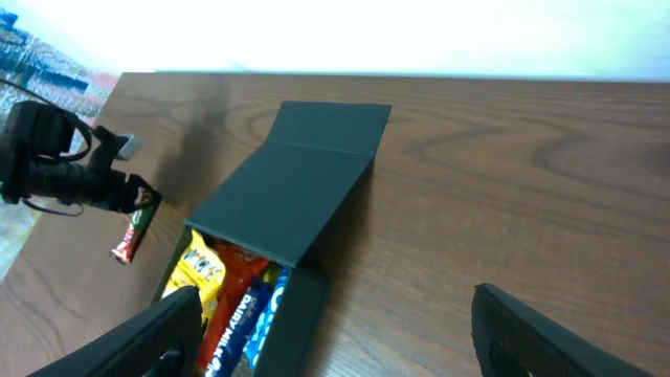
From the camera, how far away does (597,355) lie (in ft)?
0.20

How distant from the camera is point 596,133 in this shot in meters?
0.33

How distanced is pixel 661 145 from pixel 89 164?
71.2 centimetres

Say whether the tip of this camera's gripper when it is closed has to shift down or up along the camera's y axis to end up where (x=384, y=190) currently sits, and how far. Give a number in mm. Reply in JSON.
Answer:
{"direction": "up", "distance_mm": 31}

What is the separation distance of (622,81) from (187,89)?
741mm

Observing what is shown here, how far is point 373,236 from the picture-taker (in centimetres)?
40.7

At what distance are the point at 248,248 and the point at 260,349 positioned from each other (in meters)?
0.11

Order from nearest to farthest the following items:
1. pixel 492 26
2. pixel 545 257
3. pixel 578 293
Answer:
pixel 578 293 → pixel 545 257 → pixel 492 26

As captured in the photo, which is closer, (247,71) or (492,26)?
(492,26)

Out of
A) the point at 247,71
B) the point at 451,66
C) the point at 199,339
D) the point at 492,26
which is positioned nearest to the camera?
the point at 199,339

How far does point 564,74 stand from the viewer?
0.38 m

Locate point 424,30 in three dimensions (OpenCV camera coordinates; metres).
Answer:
(0.112, -0.189, 0.409)

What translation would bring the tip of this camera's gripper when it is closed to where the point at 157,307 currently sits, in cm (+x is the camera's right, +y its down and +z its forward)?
(-4.0, -0.7, -1.6)

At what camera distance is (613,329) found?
274 millimetres

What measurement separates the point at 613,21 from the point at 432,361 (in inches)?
14.14

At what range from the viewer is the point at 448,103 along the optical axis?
16.65 inches

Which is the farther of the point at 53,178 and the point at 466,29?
the point at 53,178

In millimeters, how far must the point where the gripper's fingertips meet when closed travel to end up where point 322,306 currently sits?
326

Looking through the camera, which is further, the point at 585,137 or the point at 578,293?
the point at 585,137

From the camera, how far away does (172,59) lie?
0.79m

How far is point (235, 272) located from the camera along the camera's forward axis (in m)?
0.42

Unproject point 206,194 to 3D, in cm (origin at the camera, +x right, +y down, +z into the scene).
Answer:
(-21.5, 1.2, 58.3)

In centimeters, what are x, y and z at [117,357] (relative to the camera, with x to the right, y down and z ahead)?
(-3.9, 3.1, 6.1)

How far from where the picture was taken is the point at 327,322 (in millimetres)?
394

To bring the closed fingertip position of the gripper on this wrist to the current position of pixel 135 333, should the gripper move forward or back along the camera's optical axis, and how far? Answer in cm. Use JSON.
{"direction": "back", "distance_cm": 2.7}

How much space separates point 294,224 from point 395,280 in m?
0.13

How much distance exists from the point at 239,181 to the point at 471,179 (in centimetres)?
31.0
